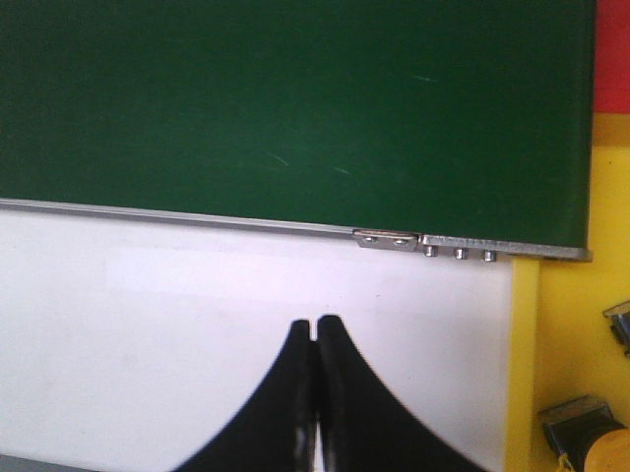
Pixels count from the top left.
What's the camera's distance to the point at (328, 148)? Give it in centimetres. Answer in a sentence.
The point at (328, 148) sits 25.2 centimetres from the camera.

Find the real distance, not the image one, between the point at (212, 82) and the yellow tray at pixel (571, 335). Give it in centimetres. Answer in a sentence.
The distance separating the point at (212, 82) and the yellow tray at pixel (571, 335) is roughly 25.2 centimetres.

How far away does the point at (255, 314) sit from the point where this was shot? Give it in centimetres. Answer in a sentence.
From the lens, the point at (255, 314) is about 31.8 centimetres away.

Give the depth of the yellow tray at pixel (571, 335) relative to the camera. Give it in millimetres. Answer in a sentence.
Along the camera's viewing axis, the yellow tray at pixel (571, 335) is 286 millimetres out.

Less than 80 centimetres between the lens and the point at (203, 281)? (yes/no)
yes

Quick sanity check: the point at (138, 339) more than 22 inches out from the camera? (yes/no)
no

